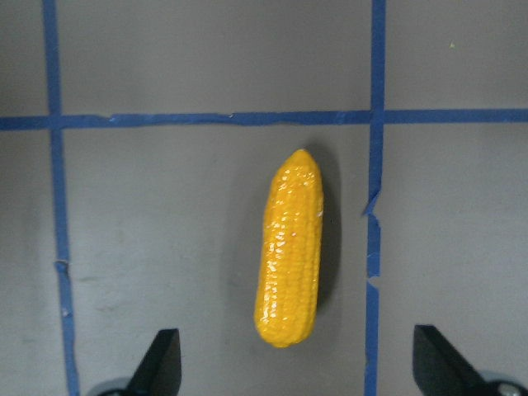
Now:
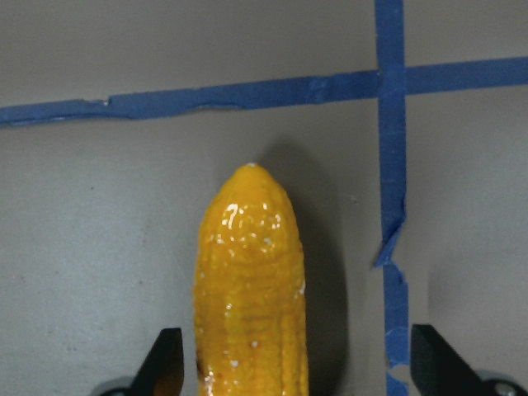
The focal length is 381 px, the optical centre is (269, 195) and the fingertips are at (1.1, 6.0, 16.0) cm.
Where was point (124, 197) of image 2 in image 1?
[232, 166]
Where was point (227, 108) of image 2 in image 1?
[293, 123]
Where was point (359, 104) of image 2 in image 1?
[360, 126]
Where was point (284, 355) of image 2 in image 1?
[308, 244]
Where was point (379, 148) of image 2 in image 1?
[369, 150]
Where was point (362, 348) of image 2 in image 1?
[351, 265]
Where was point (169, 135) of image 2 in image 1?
[261, 135]
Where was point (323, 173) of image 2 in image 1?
[337, 161]
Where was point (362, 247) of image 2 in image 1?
[355, 203]
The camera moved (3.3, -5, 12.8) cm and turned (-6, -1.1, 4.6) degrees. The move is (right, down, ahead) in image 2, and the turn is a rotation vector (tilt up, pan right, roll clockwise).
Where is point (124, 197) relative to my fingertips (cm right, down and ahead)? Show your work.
In image 1: (232, 166)
Lens distortion: small
Corrected for the turn = (232, 166) rotated by (6, 1.1, -4.6) degrees = (235, 128)
Shift in x = 235 - 124 = 111 px
Pixels from centre = 235 - 269 = -34 px
Depth = (focal length · move right - pixels from centre · move ahead) / shift = (381 · 3.3 - (-34) · 12.8) / 111 = (1257.3 - (-435.2)) / 111 = 1692.5 / 111 = 15.2 cm
Right of the camera = (x - centre x) · depth / focal length = (124 - 269) · 15.2 / 381 = -5.8 cm
Down from the camera = (y - centre y) · depth / focal length = (197 - 195) · 15.2 / 381 = 0.1 cm
From the fingertips = (right, down, depth) - fingertips = (-5.8, 0.1, 15.2) - (1.1, 6.0, 16.0) = (-6.9, -5.9, -0.8) cm
Between the fingers? no
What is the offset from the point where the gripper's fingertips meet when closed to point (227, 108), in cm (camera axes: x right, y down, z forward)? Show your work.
In image 1: (293, 123)
Lens distortion: small
Corrected for the turn = (293, 123) rotated by (6, 1.1, -4.6) degrees = (293, 79)
Shift in x = 293 - 227 = 66 px
Pixels from centre = 293 - 269 = 24 px
Depth = (focal length · move right - pixels from centre · move ahead) / shift = (381 · 3.3 - 24 · 12.8) / 66 = (1257.3 - 307.2) / 66 = 950.1 / 66 = 14.4 cm
Right of the camera = (x - centre x) · depth / focal length = (227 - 269) · 14.4 / 381 = -1.6 cm
Down from the camera = (y - centre y) · depth / focal length = (108 - 195) · 14.4 / 381 = -3.3 cm
From the fingertips = (right, down, depth) - fingertips = (-1.6, -3.3, 14.4) - (1.1, 6.0, 16.0) = (-2.7, -9.3, -1.6) cm
Between the fingers? no
